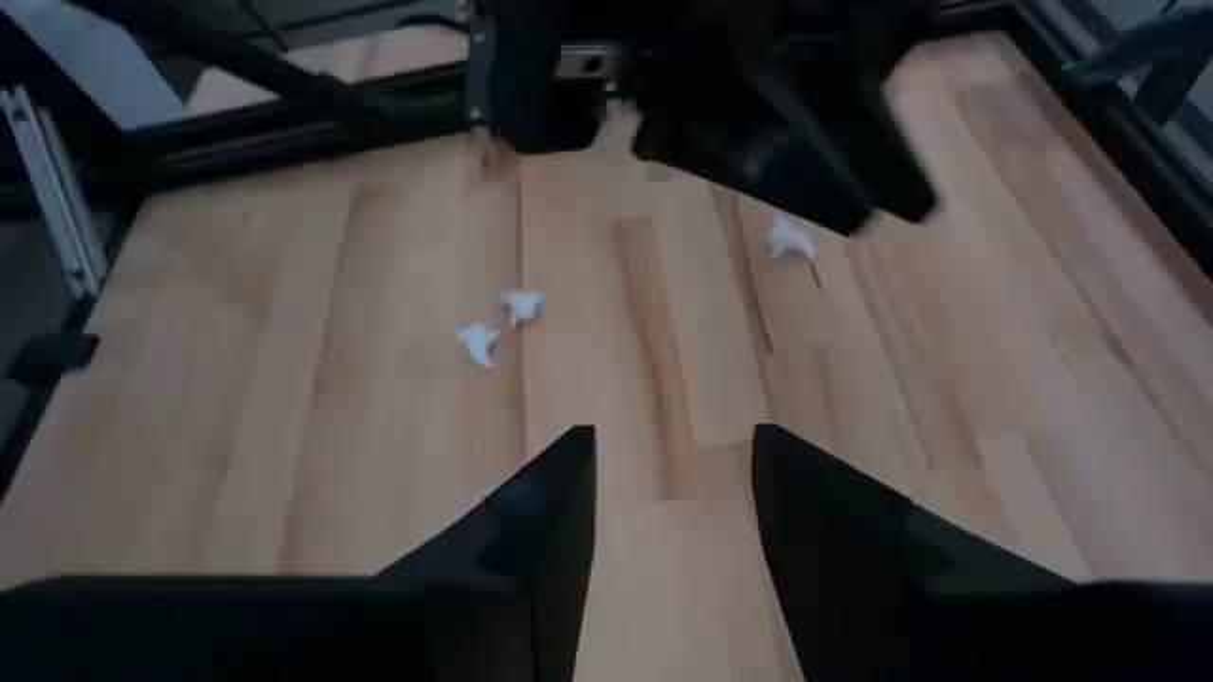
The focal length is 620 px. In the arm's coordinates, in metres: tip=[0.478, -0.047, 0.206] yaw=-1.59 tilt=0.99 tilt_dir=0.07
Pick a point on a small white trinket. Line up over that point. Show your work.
Small white trinket: at (478, 334)
Where the gripper would land: (700, 651)
Gap right in the picture ~ -0.124 m
Gap up in the picture ~ 0.184 m
Picture right, in the arm's axes = (cos(yaw), sin(yaw)) = (cos(-1.59), sin(-1.59)) = (-0.019, -1.000)
Picture up, in the arm's axes = (-sin(yaw), cos(yaw)) = (1.000, -0.019)
Move = gap right * picture right + gap up * picture up = -0.124 * (-0.019, -1.000) + 0.184 * (1.000, -0.019) = (0.186, 0.121) m
Goal = tip + move = (0.478, -0.047) + (0.186, 0.121) = (0.664, 0.074) m
Distance to move = sqrt(0.186**2 + 0.121**2) = 0.222 m
Lined up to begin with (within 0.02 m)? 0.222 >= 0.02, so no
